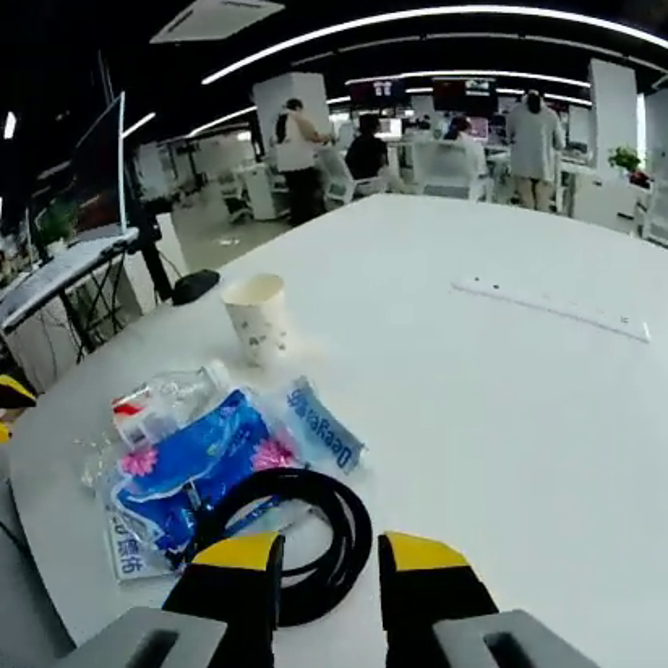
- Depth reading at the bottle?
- The bottle appears at a camera distance of 27.0 cm.
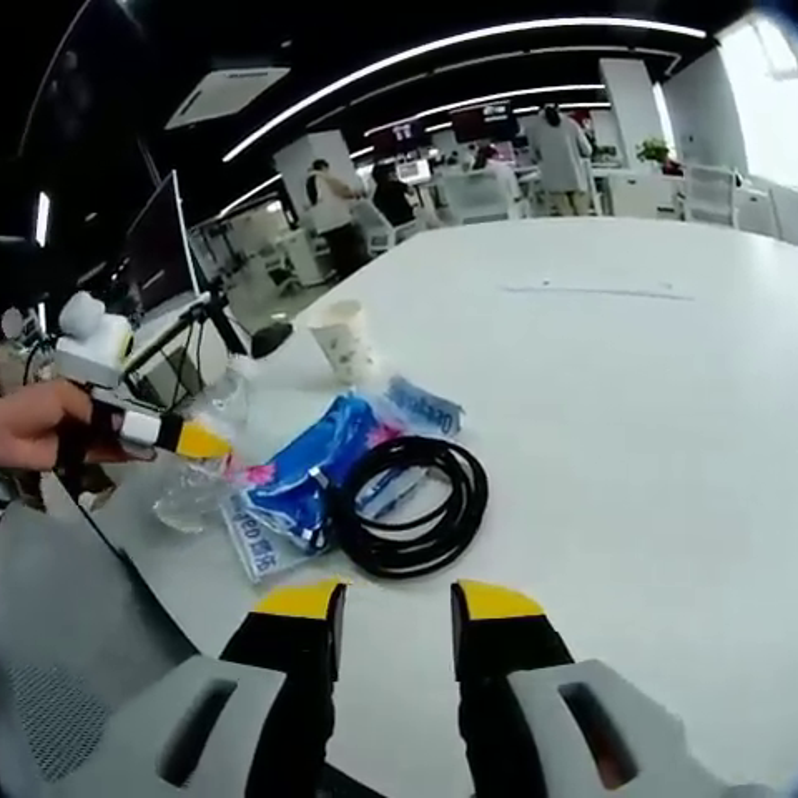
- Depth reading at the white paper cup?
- The white paper cup appears at a camera distance of 36.0 cm.
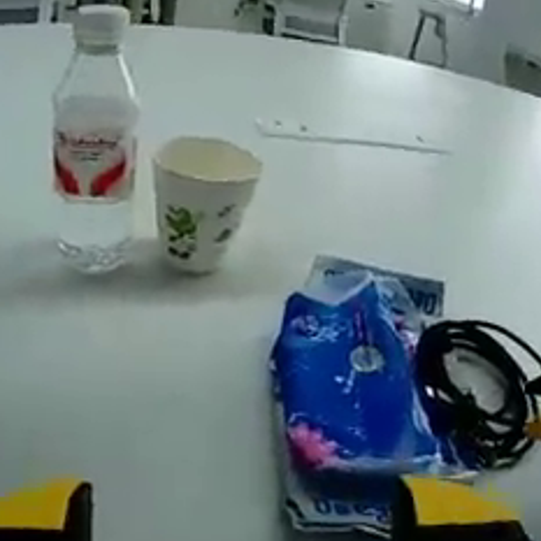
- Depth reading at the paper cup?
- The paper cup appears at a camera distance of 29.7 cm.
